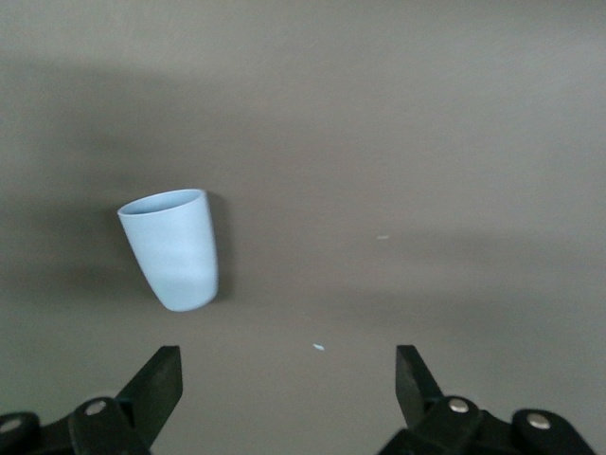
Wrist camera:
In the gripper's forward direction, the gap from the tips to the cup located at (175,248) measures 18.2 cm.
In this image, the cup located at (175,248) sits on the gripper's left.
